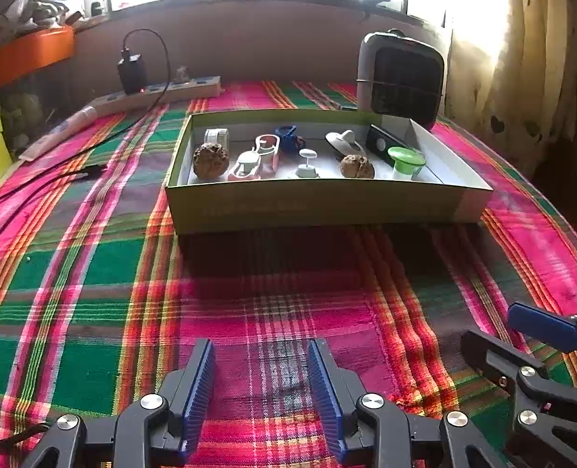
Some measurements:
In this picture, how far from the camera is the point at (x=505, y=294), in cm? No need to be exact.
16 centimeters.
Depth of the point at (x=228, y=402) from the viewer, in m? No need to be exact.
0.10 meters.
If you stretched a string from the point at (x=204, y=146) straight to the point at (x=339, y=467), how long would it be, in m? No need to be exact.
0.22 meters.
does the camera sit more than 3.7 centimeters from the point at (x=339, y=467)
Yes.
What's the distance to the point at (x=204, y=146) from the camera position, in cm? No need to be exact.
21 centimeters.
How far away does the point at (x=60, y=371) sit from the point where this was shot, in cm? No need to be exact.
10 centimeters.
